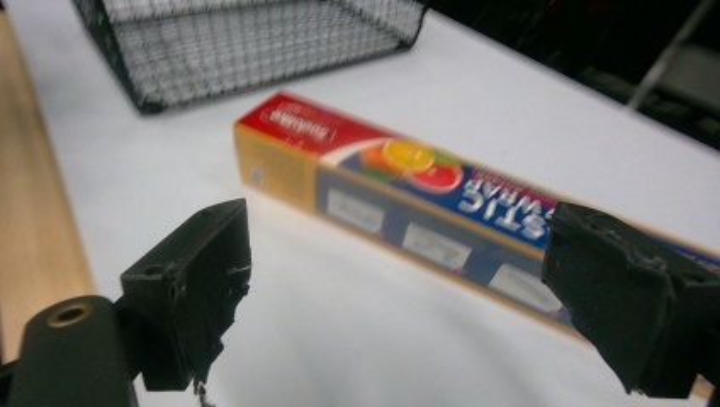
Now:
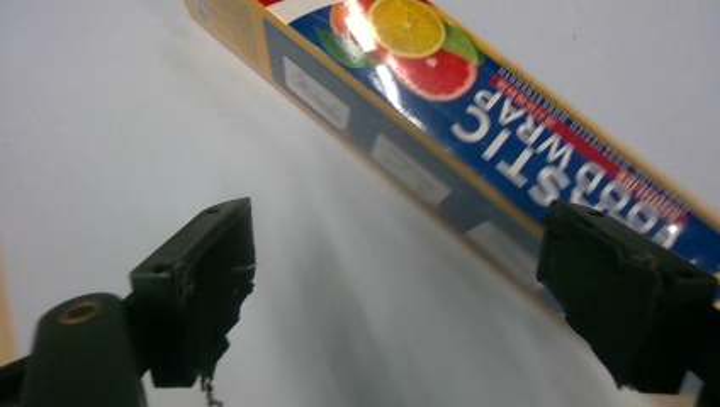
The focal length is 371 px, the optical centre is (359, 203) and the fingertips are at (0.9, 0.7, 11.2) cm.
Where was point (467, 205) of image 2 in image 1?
[484, 256]
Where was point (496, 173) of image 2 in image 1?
[496, 226]
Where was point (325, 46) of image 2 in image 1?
[364, 172]
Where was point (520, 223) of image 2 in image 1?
[526, 253]
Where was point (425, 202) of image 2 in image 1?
[451, 270]
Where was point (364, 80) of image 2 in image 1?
[395, 187]
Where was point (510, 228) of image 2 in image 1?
[520, 262]
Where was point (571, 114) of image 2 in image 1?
[529, 184]
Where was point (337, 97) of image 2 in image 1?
[374, 205]
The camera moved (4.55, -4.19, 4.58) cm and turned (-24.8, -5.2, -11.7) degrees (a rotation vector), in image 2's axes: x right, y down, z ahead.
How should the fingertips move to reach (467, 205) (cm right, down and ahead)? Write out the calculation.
Match in image 1: (484, 256)
Lens distortion: small
Without the rotation = (484, 256) rotated by (24.8, 5.2, 11.7) degrees = (528, 122)
Shift in y = 122 - 205 = -83 px
Pixels from centre = 122 - 203 = -81 px
Depth = (focal length · move down - pixels from centre · move ahead) / shift = (371 · (-4.19) - (-81) · 4.58) / (-83) = (-1554.49 - (-370.98)) / (-83) = -1183.51 / (-83) = 14.3 cm
Right of the camera = (x - centre x) · depth / focal length = (467 - 359) · 14.3 / 371 = 4.2 cm
Down from the camera = (y - centre y) · depth / focal length = (205 - 203) · 14.3 / 371 = 0.1 cm
From the fingertips = (right, down, depth) - fingertips = (4.2, 0.1, 14.3) - (0.9, 0.7, 11.2) = (3.3, -0.6, 3.1) cm
Between the fingers? no
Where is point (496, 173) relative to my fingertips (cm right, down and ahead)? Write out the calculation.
Match in image 1: (496, 226)
Lens distortion: small
Without the rotation = (496, 226) rotated by (24.8, 5.2, 11.7) degrees = (554, 93)
Shift in y = 93 - 173 = -80 px
Pixels from centre = 93 - 203 = -110 px
Depth = (focal length · move down - pixels from centre · move ahead) / shift = (371 · (-4.19) - (-110) · 4.58) / (-80) = (-1554.49 - (-503.8)) / (-80) = -1050.69 / (-80) = 13.1 cm
Right of the camera = (x - centre x) · depth / focal length = (496 - 359) · 13.1 / 371 = 4.8 cm
Down from the camera = (y - centre y) · depth / focal length = (173 - 203) · 13.1 / 371 = -1.1 cm
From the fingertips = (right, down, depth) - fingertips = (4.8, -1.1, 13.1) - (0.9, 0.7, 11.2) = (3.9, -1.8, 1.9) cm
Between the fingers? no
